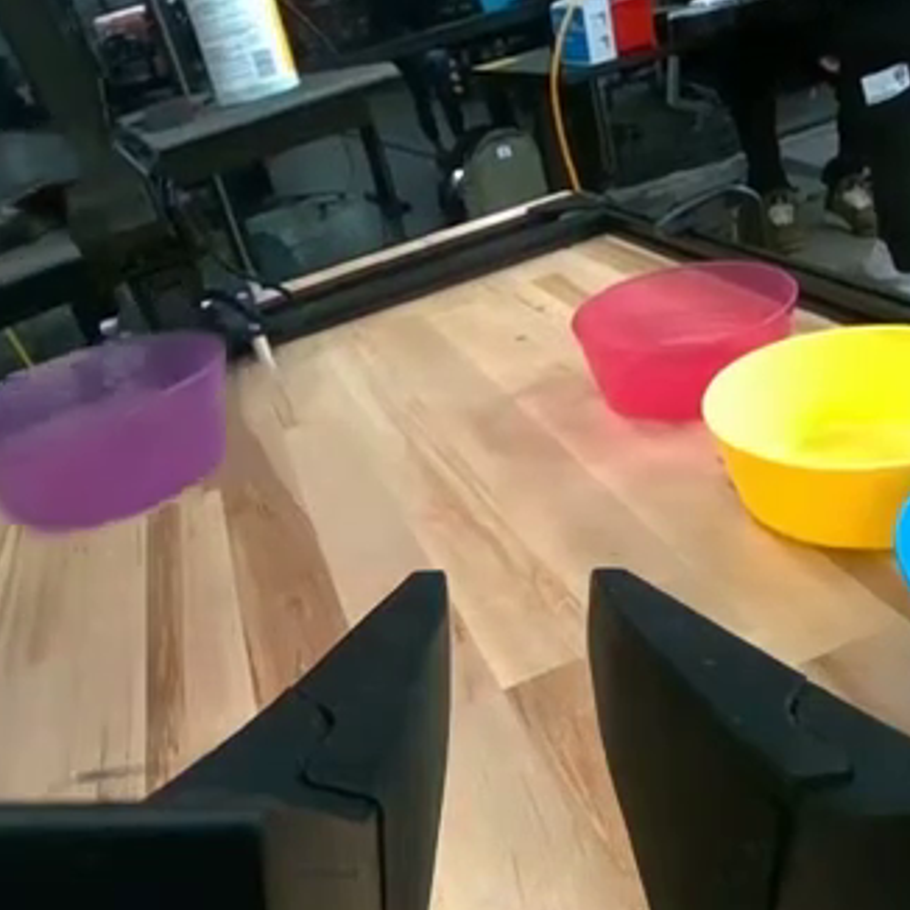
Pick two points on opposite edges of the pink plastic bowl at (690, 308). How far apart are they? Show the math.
True span ≈ 11.6 cm
Edge pixels: (597, 377), (797, 291)
Apparent span = √((797 − 597)² + (377 − 291)²) = 218 px
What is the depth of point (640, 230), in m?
0.747
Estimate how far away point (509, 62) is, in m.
3.025
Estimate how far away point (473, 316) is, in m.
0.690
